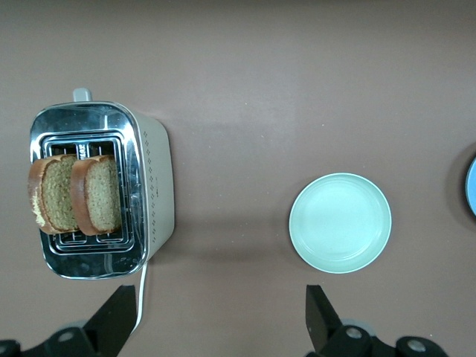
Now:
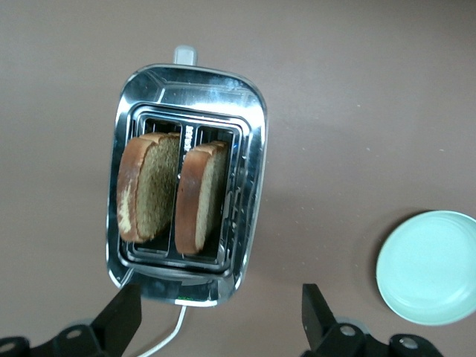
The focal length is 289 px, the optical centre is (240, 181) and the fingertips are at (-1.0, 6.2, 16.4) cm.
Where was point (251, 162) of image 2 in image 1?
[130, 161]
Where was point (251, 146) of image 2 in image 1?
[127, 150]
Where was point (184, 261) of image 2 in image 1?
[99, 244]
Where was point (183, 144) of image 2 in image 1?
[79, 158]
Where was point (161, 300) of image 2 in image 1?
[91, 277]
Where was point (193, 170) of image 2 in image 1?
[78, 172]
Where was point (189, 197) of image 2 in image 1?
[77, 191]
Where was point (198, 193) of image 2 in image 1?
[84, 188]
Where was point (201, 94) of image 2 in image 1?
[84, 120]
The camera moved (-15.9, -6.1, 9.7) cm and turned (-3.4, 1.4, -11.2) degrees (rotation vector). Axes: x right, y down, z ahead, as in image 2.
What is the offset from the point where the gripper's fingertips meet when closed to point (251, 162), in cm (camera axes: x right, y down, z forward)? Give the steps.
Same point in image 1: (130, 161)
Lens distortion: small
Corrected for the turn = (130, 161) rotated by (3.4, -1.4, 11.2) degrees = (129, 121)
Shift in x = 129 − 251 = -122 px
Pixels from centre = 129 − 240 = -111 px
Depth = (focal length × move right − pixels from centre × move ahead) / shift = (289 × (-15.9) − (-111) × 9.7) / (-122) = (-4595.1 − (-1076.7)) / (-122) = -3518.4 / (-122) = 28.8 cm
Right of the camera = (x − centre x) × depth / focal length = (251 − 240) × 28.8 / 289 = 1.1 cm
Down from the camera = (y − centre y) × depth / focal length = (162 − 181) × 28.8 / 289 = -1.9 cm
From the fingertips = (right, down, depth) − fingertips = (1.1, -1.9, 28.8) − (-1.0, 6.2, 16.4) = (2.1, -8.1, 12.4) cm
Would the fingertips close on that exact spot? no
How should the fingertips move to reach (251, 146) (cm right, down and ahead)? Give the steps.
Same point in image 1: (127, 150)
Lens distortion: small
Corrected for the turn = (127, 150) rotated by (3.4, -1.4, 11.2) degrees = (128, 110)
Shift in x = 128 − 251 = -123 px
Pixels from centre = 128 − 240 = -112 px
Depth = (focal length × move right − pixels from centre × move ahead) / shift = (289 × (-15.9) − (-112) × 9.7) / (-123) = (-4595.1 − (-1086.4)) / (-123) = -3508.7 / (-123) = 28.5 cm
Right of the camera = (x − centre x) × depth / focal length = (251 − 240) × 28.5 / 289 = 1.1 cm
Down from the camera = (y − centre y) × depth / focal length = (146 − 181) × 28.5 / 289 = -3.5 cm
From the fingertips = (right, down, depth) − fingertips = (1.1, -3.5, 28.5) − (-1.0, 6.2, 16.4) = (2.1, -9.7, 12.1) cm
Would the fingertips close on that exact spot? no
